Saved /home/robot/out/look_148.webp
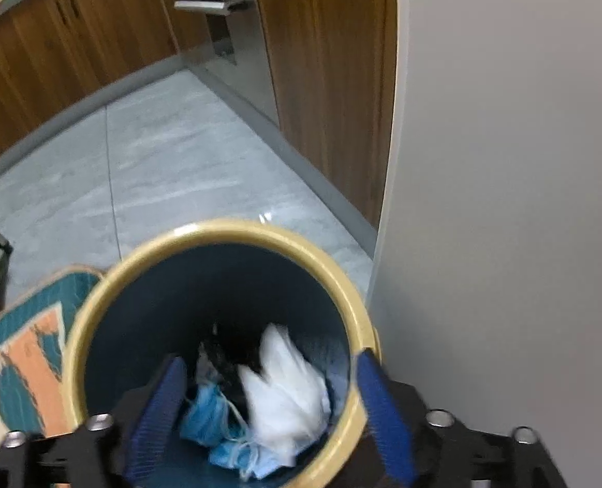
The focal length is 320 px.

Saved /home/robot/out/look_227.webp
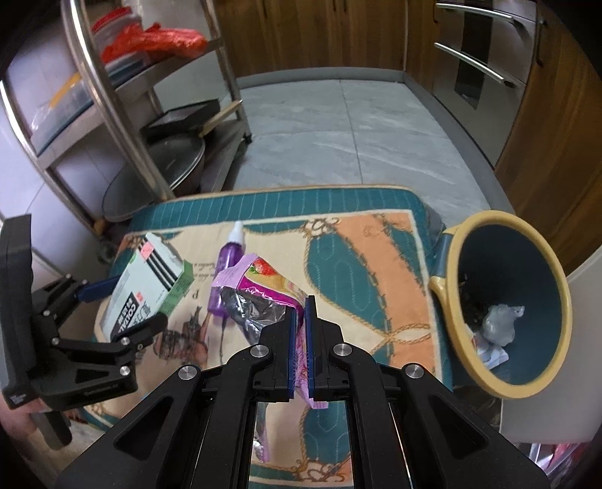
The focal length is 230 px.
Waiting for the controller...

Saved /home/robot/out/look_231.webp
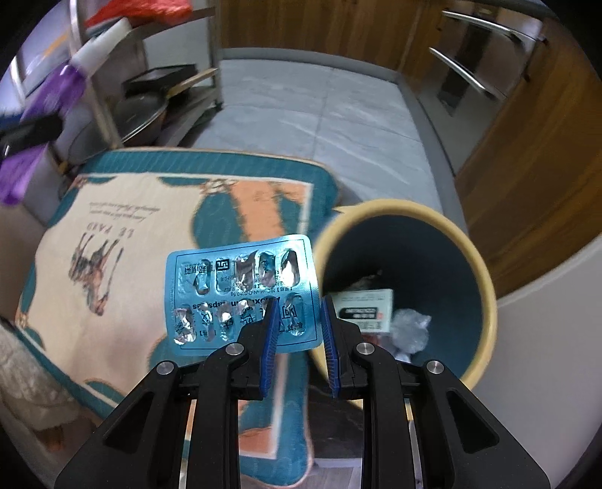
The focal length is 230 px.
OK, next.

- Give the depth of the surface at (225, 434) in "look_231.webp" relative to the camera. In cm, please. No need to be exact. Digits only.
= 4
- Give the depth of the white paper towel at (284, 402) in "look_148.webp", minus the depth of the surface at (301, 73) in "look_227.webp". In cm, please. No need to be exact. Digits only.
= -88
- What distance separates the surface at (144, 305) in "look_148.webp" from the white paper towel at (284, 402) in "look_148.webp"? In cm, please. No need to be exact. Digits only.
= 18
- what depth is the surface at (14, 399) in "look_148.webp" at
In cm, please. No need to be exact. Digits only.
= 21
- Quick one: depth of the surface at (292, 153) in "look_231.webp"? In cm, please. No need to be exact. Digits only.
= 68
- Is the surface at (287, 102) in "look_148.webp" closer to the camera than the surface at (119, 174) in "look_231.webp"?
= no
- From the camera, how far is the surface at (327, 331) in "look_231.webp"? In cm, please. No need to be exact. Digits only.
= 9
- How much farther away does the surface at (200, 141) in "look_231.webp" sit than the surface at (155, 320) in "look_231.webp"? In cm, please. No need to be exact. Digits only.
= 48
